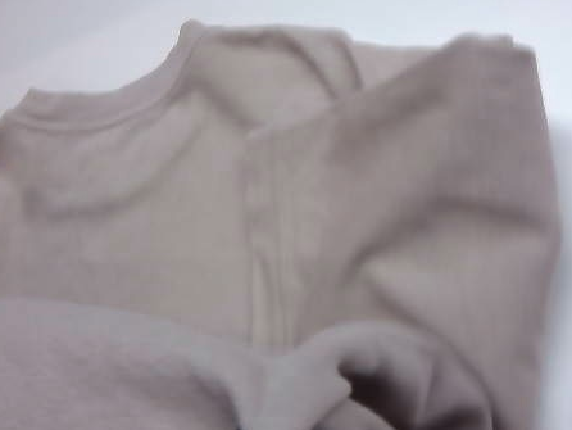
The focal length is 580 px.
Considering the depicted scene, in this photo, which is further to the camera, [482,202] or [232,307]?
[232,307]

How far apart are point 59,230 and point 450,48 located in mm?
285

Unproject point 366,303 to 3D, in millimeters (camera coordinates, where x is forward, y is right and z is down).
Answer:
(212, 29, 32)

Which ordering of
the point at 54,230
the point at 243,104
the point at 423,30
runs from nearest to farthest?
the point at 423,30 → the point at 243,104 → the point at 54,230

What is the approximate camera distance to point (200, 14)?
0.37 m

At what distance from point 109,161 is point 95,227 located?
0.04 metres

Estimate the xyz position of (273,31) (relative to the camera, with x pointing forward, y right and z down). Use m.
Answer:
(0.322, -0.007, -0.101)

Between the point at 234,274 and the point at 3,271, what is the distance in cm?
20.5

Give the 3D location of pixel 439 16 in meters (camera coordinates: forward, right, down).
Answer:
(0.264, 0.070, -0.091)

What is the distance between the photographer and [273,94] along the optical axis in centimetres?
31.2

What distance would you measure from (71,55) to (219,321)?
26.7 centimetres

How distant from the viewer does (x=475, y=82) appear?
0.20 meters

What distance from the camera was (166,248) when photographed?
332 mm

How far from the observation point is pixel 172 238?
0.33 m

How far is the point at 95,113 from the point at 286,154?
0.17 m

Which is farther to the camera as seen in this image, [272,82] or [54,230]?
[54,230]

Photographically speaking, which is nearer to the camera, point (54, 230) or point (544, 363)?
point (544, 363)

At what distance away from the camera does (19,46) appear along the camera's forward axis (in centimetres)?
50.6

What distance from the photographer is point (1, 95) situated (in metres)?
0.50

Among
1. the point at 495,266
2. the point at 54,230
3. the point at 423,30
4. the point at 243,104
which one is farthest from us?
the point at 54,230

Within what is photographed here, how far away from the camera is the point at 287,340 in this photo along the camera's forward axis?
0.871ft

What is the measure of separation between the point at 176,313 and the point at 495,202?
18.7 cm

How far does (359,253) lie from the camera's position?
8.44 inches
